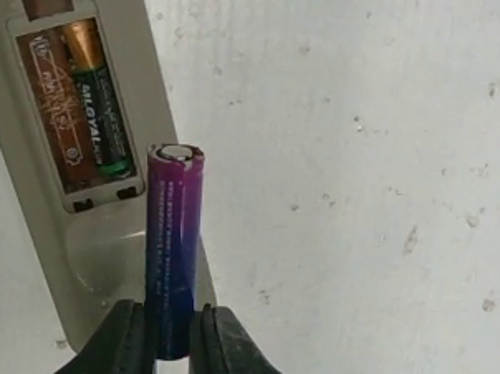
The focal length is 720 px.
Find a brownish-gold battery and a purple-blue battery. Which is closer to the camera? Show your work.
Brownish-gold battery: pixel (42, 45), depth ≈ 18.7 cm
Purple-blue battery: pixel (173, 161), depth ≈ 12.6 cm
Compare the depths: 12.6 < 18.7
Answer: purple-blue battery
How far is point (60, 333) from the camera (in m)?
0.24
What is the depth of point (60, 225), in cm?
20.7
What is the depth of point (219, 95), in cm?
22.1
